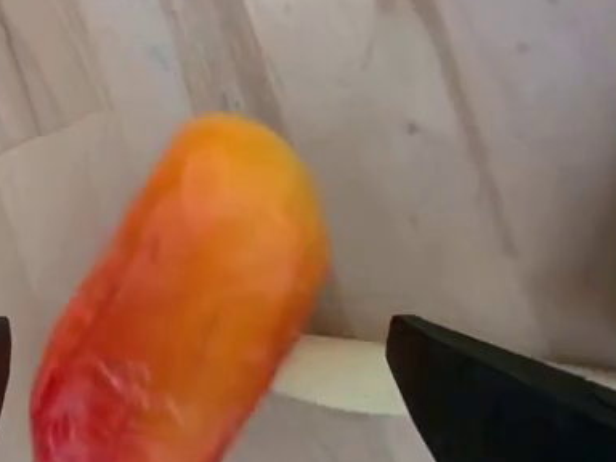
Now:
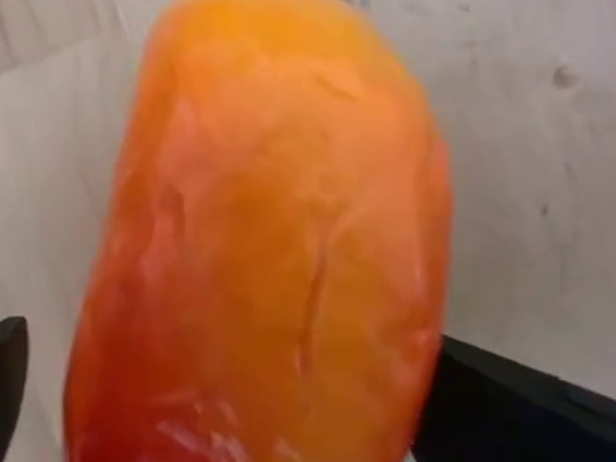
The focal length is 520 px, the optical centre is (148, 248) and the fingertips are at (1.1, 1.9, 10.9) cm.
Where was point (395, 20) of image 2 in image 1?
[299, 93]
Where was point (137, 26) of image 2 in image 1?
[125, 104]
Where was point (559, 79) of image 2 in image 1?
[411, 130]
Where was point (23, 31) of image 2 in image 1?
[46, 110]
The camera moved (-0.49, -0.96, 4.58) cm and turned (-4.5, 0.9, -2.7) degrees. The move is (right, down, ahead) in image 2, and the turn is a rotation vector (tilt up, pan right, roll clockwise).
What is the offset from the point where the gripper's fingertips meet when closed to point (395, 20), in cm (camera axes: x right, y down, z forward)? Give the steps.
Same point in image 1: (299, 93)
Lens distortion: small
With the camera's turn undone = (299, 93) rotated by (4.5, -0.9, 2.7) degrees = (302, 56)
Parallax in x = 302 - 395 = -93 px
Pixels from centre = 302 - 148 = 154 px
Depth = (focal length * move right - pixels from centre * move ahead) / parallax = (520 * (-0.49) - 154 * 4.58) / (-93) = (-254.8 - 705.32) / (-93) = -960.12 / (-93) = 10.3 cm
Right of the camera = (x - centre x) * depth / focal length = (395 - 148) * 10.3 / 520 = 4.9 cm
Down from the camera = (y - centre y) * depth / focal length = (20 - 248) * 10.3 / 520 = -4.5 cm
Offset = (right, down, depth) - fingertips = (4.9, -4.5, 10.3) - (1.1, 1.9, 10.9) = (3.8, -6.4, -0.6) cm
Between the fingers? no
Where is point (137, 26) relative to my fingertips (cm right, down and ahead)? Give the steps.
Same point in image 1: (125, 104)
Lens distortion: small
With the camera's turn undone = (125, 104) rotated by (4.5, -0.9, 2.7) degrees = (124, 58)
Parallax in y = 58 - 26 = 32 px
Pixels from centre = 58 - 248 = -190 px
Depth = (focal length * move down - pixels from centre * move ahead) / parallax = (520 * (-0.96) - (-190) * 4.58) / 32 = (-499.2 - (-870.2)) / 32 = 371 / 32 = 11.6 cm
Right of the camera = (x - centre x) * depth / focal length = (137 - 148) * 11.6 / 520 = -0.2 cm
Down from the camera = (y - centre y) * depth / focal length = (26 - 248) * 11.6 / 520 = -5.0 cm
Offset = (right, down, depth) - fingertips = (-0.2, -5.0, 11.6) - (1.1, 1.9, 10.9) = (-1.3, -6.9, 0.7) cm
Between the fingers? no
